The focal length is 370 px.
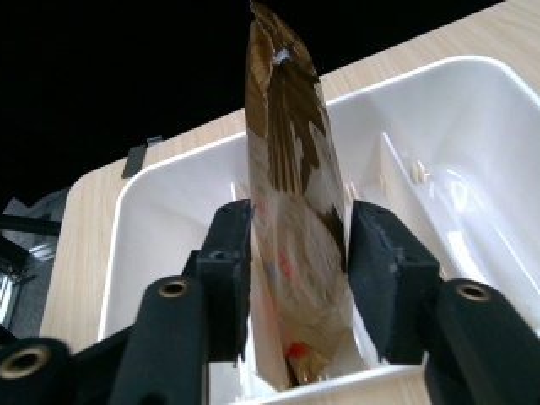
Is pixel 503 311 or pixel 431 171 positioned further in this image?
pixel 431 171

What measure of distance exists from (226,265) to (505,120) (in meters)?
0.200

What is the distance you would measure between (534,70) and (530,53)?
23 mm

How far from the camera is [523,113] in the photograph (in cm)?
18.5

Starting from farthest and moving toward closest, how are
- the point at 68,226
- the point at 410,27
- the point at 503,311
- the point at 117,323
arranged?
the point at 410,27, the point at 68,226, the point at 117,323, the point at 503,311

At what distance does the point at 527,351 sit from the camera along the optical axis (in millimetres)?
54

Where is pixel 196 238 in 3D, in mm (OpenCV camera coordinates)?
(-57, 28, 282)

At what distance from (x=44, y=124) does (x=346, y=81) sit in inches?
39.62

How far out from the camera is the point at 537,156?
0.185 metres

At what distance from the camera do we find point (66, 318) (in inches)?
12.15

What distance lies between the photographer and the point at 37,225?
125.7cm

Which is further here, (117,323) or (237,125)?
(237,125)

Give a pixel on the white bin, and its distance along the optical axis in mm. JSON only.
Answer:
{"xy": [498, 127], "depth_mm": 211}

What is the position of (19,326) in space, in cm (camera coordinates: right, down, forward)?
(-83.9, 41.5, 120.0)

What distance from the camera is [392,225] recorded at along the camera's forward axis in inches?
3.48

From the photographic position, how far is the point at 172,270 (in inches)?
9.99

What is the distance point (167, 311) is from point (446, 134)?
23.8cm

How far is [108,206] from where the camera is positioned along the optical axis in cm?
37.6
